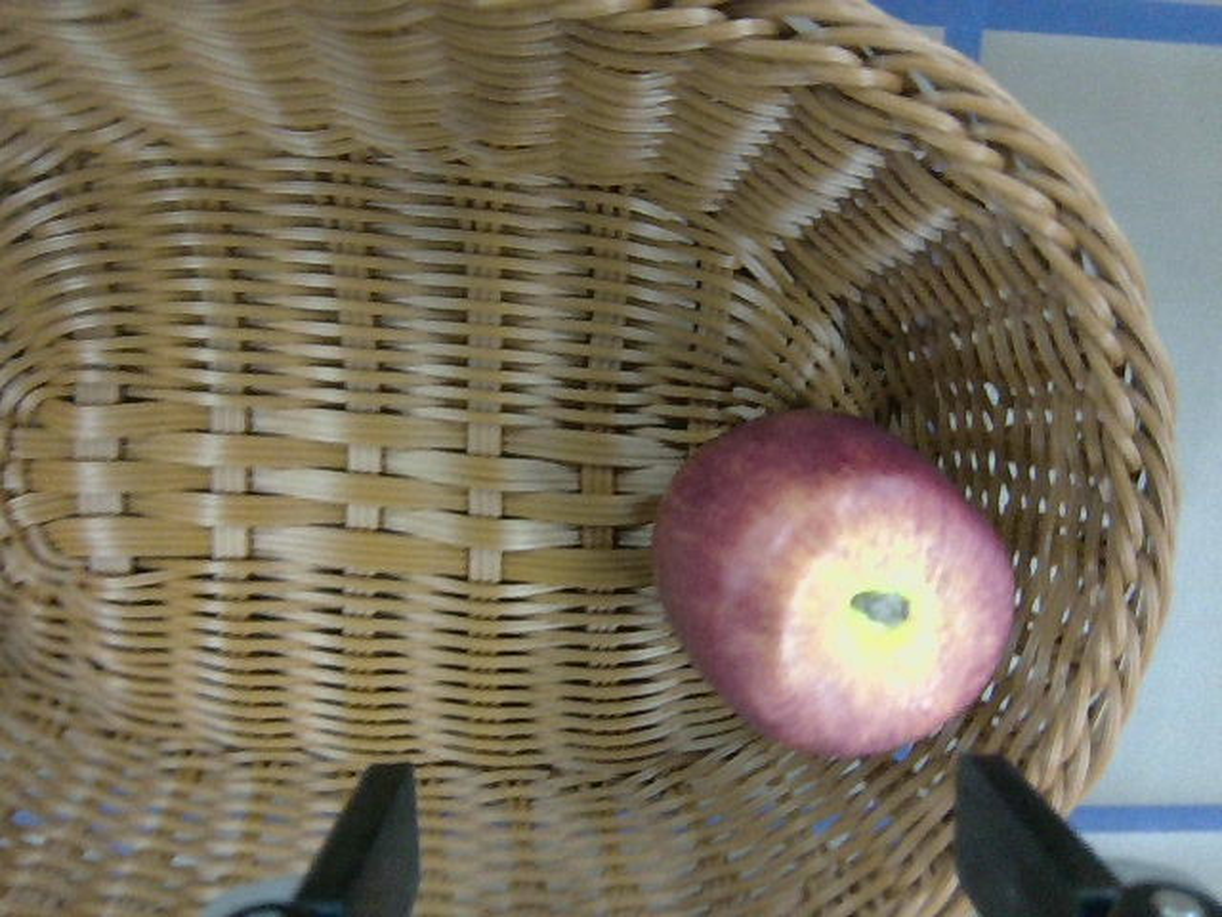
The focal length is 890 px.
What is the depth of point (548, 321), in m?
0.230
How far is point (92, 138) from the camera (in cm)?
20.7
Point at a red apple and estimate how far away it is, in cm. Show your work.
Position in the image: (837, 587)
Edges: (704, 446), (953, 715)
Span in pixels = √((953 - 704)² + (715 - 446)²) = 367 px
Physical span ≈ 8.0 cm
Distance = focal length · physical span / span in pixels = 890 · 8.0 / 367 = 19.4 cm
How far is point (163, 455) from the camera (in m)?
0.229
